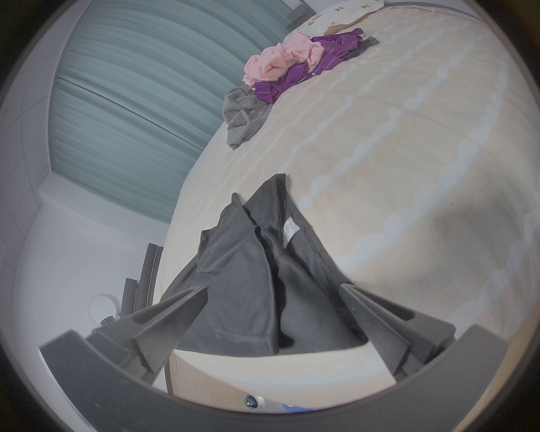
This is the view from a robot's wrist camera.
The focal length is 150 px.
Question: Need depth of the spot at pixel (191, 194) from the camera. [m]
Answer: 0.681 m.

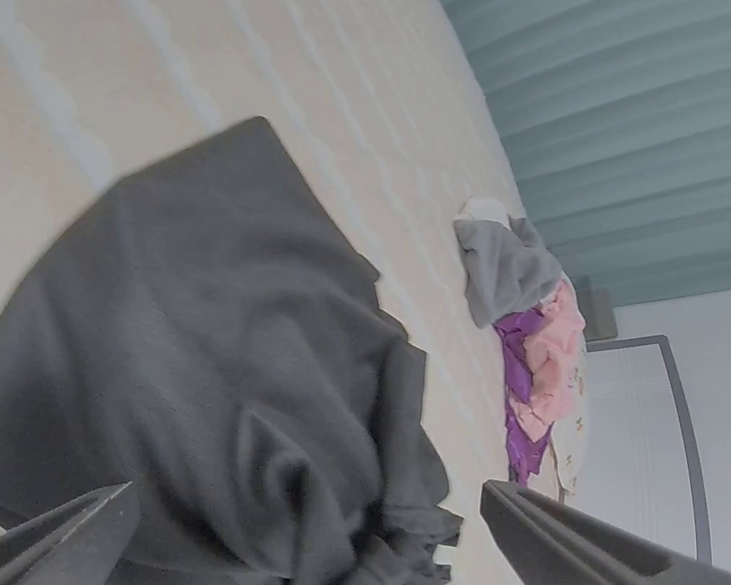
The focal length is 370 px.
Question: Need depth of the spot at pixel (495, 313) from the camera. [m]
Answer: 0.471 m.

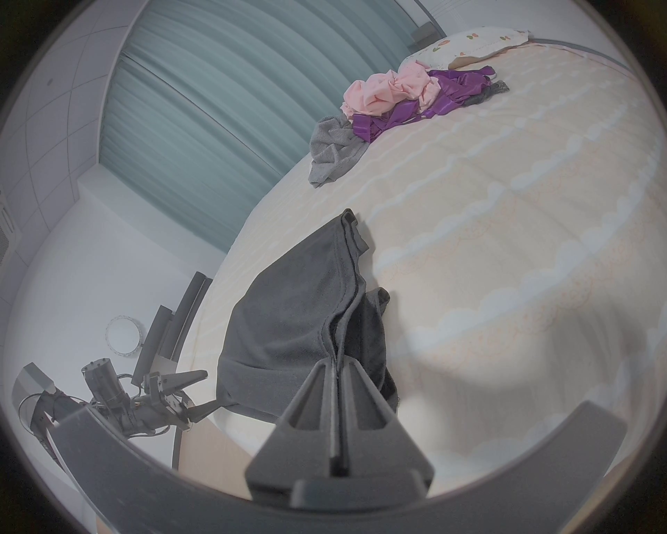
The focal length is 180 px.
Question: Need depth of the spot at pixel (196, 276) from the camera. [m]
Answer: 2.070 m.

